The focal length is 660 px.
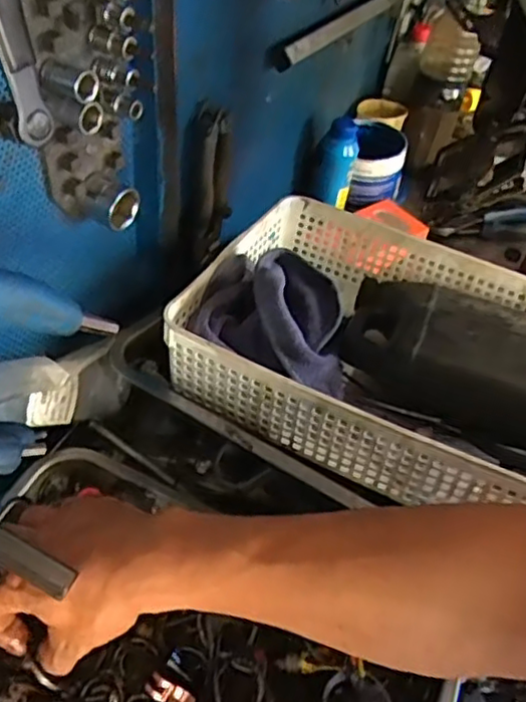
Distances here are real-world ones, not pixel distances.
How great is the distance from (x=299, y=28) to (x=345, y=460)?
45.1 centimetres

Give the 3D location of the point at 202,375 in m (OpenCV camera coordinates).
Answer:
(-0.047, 0.017, 0.513)

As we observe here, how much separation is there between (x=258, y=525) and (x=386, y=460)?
120 mm

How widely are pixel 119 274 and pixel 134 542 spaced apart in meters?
0.272

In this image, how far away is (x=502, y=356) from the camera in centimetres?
51.9

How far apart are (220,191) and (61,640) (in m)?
0.400

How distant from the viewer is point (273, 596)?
38.7 centimetres

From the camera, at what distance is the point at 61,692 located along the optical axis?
1.536ft

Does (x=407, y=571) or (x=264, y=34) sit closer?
(x=407, y=571)

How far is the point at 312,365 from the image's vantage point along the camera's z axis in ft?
1.663

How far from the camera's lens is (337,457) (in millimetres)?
498

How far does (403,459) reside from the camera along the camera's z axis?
469 millimetres

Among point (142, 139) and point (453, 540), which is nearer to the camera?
point (453, 540)

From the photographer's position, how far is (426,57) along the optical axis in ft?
2.873

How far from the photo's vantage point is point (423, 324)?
0.542 meters

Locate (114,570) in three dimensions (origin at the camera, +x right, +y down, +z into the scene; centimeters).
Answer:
(-8.6, 12.7, 40.2)

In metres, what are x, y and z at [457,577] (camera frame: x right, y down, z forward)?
(0.099, 0.114, 0.345)

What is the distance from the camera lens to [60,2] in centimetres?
35.4

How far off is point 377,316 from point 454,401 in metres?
0.099

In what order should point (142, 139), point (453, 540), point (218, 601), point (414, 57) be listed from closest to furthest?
point (453, 540)
point (218, 601)
point (142, 139)
point (414, 57)

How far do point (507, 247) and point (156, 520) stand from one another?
65.5 cm

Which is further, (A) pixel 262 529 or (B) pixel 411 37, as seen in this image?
(B) pixel 411 37

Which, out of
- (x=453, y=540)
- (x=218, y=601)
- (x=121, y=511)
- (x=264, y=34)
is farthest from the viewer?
(x=264, y=34)
